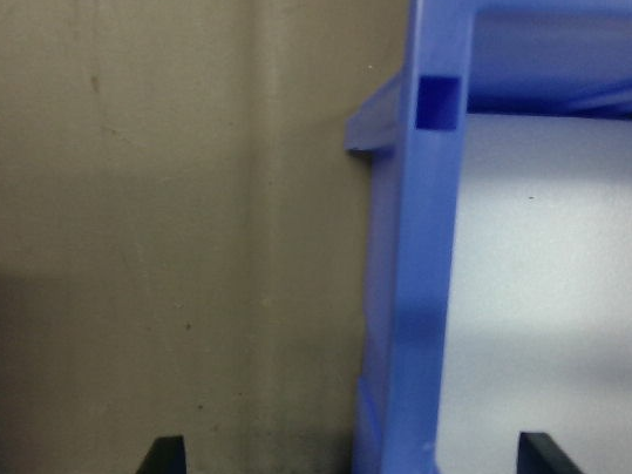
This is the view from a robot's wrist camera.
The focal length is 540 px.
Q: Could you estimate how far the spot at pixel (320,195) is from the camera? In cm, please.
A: 24.4
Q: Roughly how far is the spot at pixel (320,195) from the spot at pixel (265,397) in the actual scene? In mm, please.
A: 99
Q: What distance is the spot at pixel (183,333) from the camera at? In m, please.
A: 0.251
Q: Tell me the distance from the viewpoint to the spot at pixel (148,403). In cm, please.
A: 25.5
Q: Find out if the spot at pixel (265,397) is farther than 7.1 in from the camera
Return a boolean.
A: true
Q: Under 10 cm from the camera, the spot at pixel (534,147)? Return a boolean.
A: false
